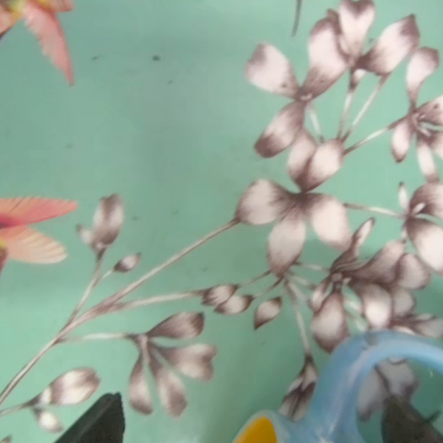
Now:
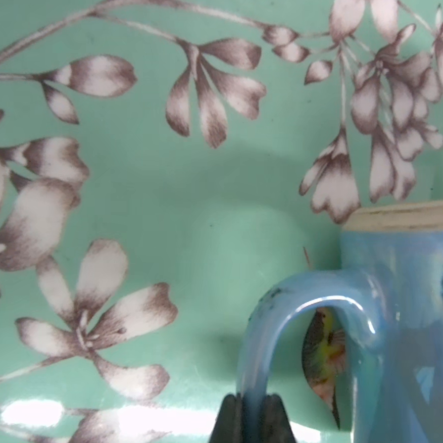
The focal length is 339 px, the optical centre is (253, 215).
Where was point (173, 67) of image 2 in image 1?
[127, 360]
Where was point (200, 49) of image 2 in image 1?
[148, 335]
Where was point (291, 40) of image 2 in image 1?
[231, 293]
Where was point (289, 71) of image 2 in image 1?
[235, 323]
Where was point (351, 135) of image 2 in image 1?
[320, 359]
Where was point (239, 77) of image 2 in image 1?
[187, 346]
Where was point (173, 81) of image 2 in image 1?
[129, 371]
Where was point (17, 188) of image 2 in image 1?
out of view
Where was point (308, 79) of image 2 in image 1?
[257, 323]
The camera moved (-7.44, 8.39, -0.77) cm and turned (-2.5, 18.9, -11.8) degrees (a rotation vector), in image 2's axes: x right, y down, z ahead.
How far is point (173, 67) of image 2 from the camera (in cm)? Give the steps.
Match in image 1: (127, 360)
Lens distortion: small, but non-square pixels can throw off triangulation
Depth: about 12.3 cm
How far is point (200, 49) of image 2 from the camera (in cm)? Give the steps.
Match in image 1: (148, 335)
Lens distortion: small, but non-square pixels can throw off triangulation
Depth: about 12.6 cm
